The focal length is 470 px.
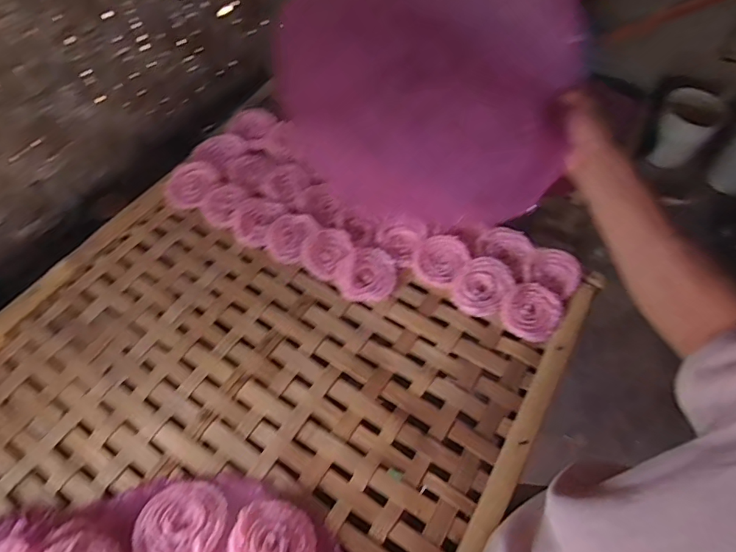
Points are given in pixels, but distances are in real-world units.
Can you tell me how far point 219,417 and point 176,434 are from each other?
47 millimetres

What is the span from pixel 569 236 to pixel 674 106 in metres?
1.302

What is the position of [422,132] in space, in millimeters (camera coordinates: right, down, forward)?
(64, -169, 559)

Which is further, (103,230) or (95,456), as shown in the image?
(103,230)

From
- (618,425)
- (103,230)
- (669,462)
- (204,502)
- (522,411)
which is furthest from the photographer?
(618,425)

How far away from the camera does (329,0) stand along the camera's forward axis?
497 mm

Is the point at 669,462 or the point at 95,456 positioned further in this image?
the point at 95,456

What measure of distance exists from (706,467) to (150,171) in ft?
3.356

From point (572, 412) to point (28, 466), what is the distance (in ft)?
4.065

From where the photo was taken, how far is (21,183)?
0.688m

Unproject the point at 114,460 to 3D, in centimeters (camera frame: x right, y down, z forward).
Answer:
(-26.5, 19.3, 49.8)

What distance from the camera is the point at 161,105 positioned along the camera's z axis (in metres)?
0.837

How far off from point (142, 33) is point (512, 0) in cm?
55.1

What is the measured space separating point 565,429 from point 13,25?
1408 millimetres

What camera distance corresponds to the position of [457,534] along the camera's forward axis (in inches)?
18.08

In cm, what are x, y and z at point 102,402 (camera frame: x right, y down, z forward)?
(-29.6, 14.1, 52.8)

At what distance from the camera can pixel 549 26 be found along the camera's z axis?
1.673 ft

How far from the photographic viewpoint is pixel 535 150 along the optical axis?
1.714ft

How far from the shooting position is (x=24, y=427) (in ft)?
1.691

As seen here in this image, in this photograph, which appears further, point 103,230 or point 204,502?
point 103,230

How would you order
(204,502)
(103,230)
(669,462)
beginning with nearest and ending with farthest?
(669,462)
(204,502)
(103,230)

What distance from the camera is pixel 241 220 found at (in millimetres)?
653

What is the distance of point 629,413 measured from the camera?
128.9cm
